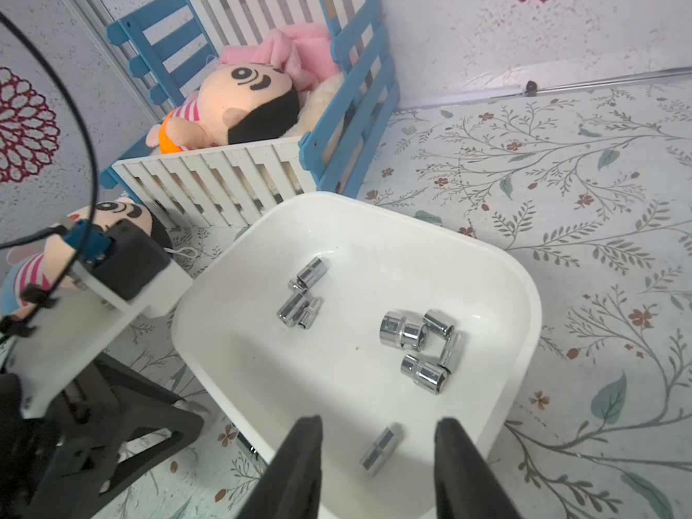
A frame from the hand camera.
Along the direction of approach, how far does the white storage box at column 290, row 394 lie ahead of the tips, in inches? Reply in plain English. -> Along where the gripper points, the separation between its tips and the white storage box at column 290, row 394 is 5.1 inches.
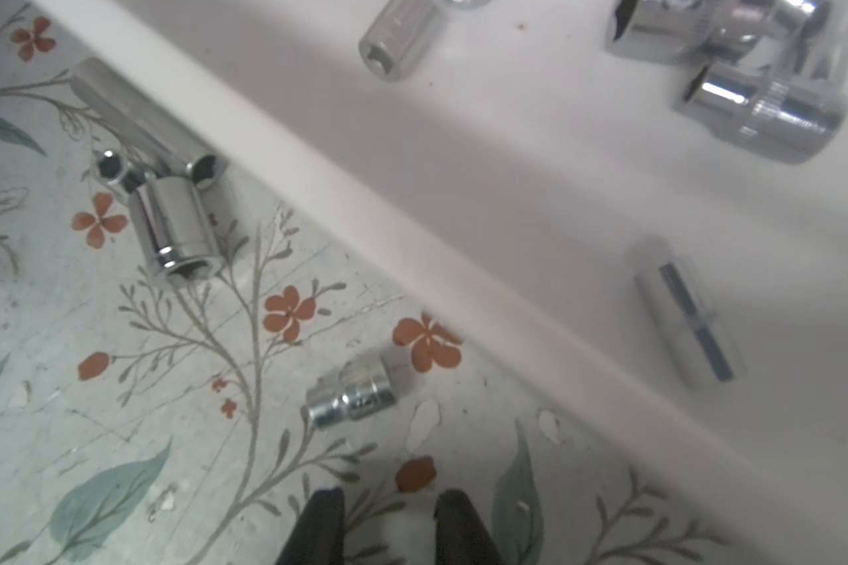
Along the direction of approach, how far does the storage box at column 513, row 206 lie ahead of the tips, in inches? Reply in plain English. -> Along where the gripper points, the separation between its tips and the storage box at column 513, row 206 is 1.8 inches.
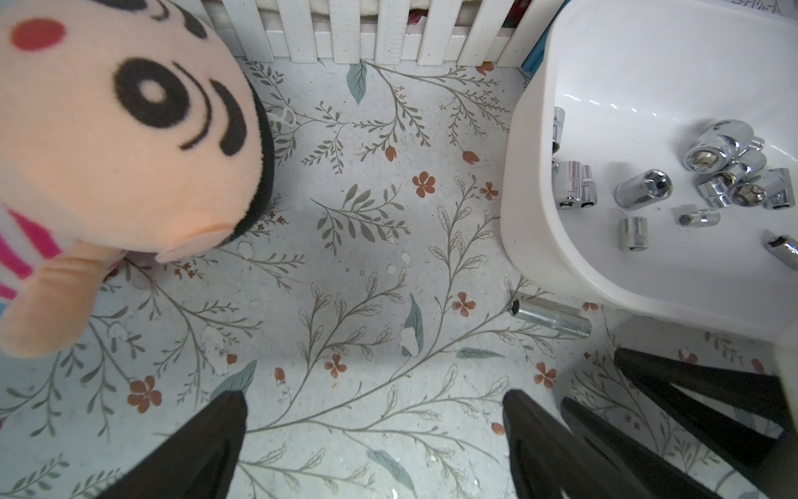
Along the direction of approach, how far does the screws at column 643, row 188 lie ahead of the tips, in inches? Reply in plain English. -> Along where the gripper points, the separation between its tips and the screws at column 643, row 188 is 4.4 inches.
